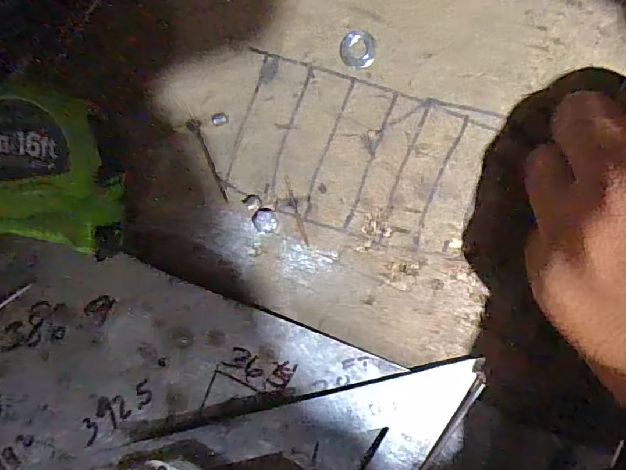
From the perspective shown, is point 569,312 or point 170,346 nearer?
point 569,312

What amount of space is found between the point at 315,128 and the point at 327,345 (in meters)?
0.10

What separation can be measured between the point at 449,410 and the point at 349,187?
0.11 meters

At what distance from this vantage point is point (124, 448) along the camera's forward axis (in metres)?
0.22

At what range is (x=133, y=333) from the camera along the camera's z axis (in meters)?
0.21

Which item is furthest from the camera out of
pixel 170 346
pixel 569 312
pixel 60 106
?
pixel 170 346

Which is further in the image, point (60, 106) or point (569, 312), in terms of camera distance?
point (60, 106)

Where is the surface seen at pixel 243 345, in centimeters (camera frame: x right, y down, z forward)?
(-3.1, 5.0, 21.0)

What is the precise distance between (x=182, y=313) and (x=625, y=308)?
0.551ft

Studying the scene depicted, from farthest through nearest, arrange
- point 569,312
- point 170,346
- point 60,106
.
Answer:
point 170,346 > point 60,106 > point 569,312

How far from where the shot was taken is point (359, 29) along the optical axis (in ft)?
0.65

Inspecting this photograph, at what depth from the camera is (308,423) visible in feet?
0.70

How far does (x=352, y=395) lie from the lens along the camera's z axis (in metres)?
0.21

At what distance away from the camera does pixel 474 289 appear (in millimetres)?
201

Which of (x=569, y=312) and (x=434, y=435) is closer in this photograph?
(x=569, y=312)

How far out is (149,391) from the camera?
0.21 m

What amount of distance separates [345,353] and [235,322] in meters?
0.05

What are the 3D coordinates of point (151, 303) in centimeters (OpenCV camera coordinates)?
(-7.3, 3.1, 21.0)

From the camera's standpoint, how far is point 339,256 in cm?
20.5

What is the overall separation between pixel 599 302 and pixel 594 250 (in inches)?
0.62

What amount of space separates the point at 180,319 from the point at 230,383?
0.04m

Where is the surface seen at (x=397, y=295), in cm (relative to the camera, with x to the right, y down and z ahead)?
(3.7, 2.6, 20.4)

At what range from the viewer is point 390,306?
204 millimetres
